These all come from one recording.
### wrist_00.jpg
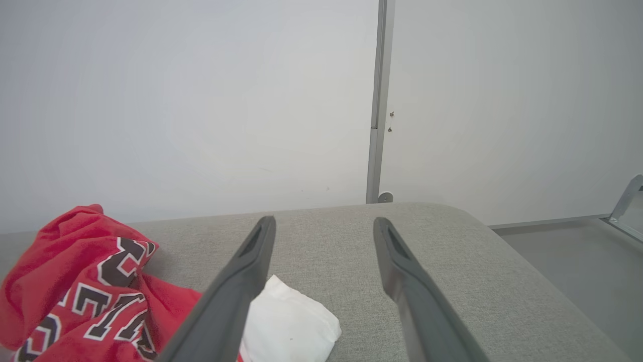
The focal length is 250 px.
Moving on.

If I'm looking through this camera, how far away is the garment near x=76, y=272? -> ~20.5 centimetres
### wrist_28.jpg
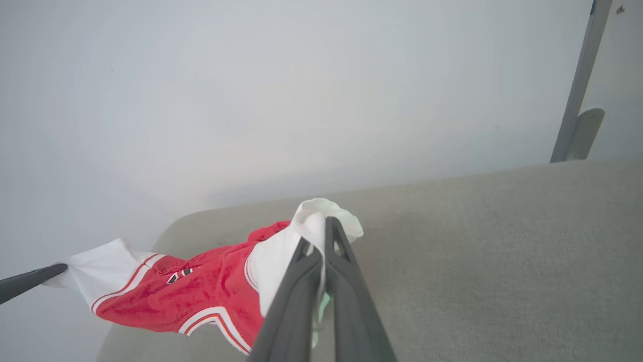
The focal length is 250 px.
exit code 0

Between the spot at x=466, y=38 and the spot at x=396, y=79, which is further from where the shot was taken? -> the spot at x=396, y=79
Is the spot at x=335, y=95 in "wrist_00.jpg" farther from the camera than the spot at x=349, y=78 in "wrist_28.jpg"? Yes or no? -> yes
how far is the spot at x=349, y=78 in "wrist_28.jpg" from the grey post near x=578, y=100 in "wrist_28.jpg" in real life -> ~41.6 centimetres
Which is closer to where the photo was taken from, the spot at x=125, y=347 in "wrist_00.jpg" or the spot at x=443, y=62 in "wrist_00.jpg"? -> the spot at x=125, y=347 in "wrist_00.jpg"
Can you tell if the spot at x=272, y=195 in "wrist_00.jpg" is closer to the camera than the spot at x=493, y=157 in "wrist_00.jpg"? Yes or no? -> yes
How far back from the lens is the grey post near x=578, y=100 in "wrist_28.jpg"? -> ~42.7 centimetres
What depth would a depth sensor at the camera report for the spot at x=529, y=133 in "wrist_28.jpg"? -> ~44.7 centimetres
